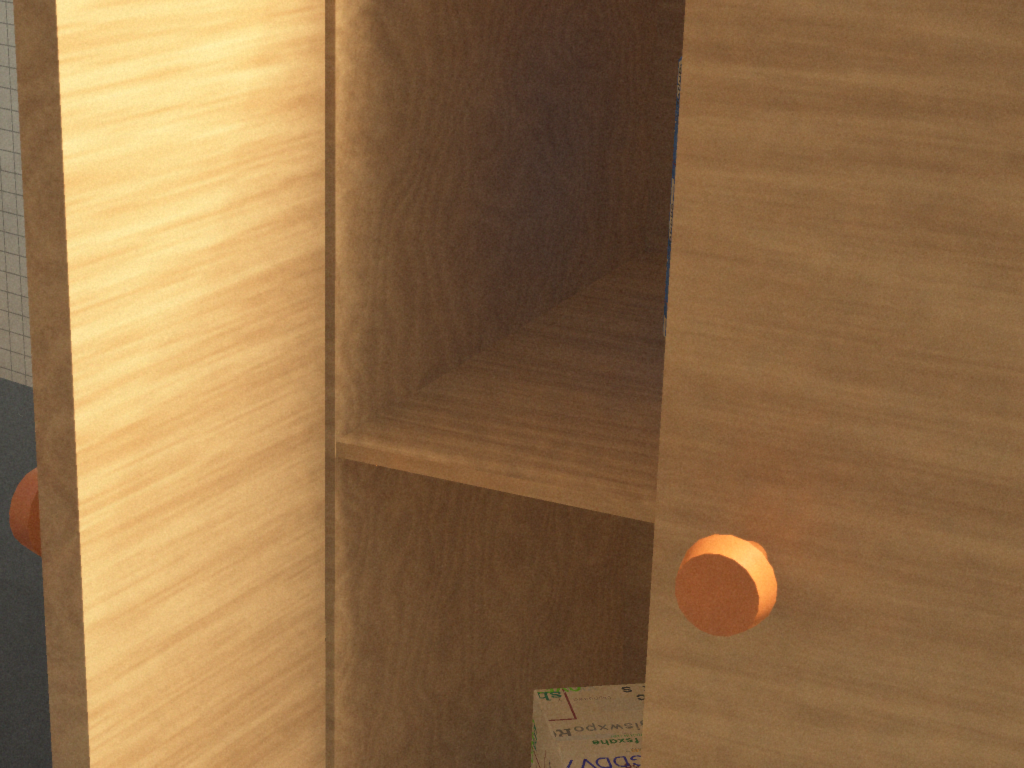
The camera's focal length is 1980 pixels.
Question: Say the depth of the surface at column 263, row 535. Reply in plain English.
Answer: Roughly 24 inches from the viewpoint.

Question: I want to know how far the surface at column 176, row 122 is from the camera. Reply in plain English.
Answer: The camera is 21 inches from the surface at column 176, row 122.

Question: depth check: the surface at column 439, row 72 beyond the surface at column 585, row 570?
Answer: Nope

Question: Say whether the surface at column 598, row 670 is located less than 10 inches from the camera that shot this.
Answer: Nope

